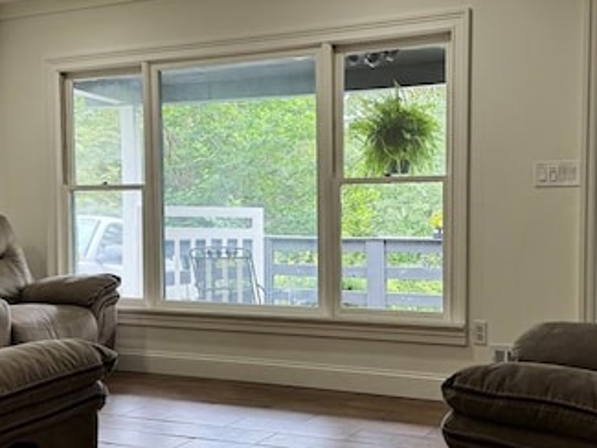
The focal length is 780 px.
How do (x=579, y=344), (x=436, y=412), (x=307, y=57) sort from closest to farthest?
(x=579, y=344) < (x=436, y=412) < (x=307, y=57)

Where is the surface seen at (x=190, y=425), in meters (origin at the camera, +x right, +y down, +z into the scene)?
(-0.51, 0.96, 3.70)

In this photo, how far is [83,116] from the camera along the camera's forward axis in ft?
17.8

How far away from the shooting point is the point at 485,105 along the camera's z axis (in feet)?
13.3

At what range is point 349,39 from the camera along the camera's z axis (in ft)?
14.4

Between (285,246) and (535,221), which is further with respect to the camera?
(285,246)

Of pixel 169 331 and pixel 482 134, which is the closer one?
pixel 482 134

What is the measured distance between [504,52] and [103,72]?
106 inches

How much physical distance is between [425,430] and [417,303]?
2.98ft

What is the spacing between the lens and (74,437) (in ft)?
6.66

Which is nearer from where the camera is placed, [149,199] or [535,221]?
[535,221]

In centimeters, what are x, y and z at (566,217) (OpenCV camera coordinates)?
(134, -3, 384)

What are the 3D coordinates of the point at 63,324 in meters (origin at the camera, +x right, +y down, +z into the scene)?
(-1.33, 0.57, 4.43)

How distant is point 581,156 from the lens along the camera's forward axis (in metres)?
3.80

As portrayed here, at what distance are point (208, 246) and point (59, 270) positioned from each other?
115 centimetres

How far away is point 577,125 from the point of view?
3.82m

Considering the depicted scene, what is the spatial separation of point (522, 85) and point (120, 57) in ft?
8.55

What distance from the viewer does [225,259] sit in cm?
492

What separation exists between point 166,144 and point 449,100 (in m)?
1.91

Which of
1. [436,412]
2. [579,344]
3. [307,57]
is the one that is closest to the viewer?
[579,344]

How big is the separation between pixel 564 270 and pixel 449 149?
89cm

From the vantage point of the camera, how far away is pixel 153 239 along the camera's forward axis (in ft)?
16.7

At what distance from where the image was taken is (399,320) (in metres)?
4.26
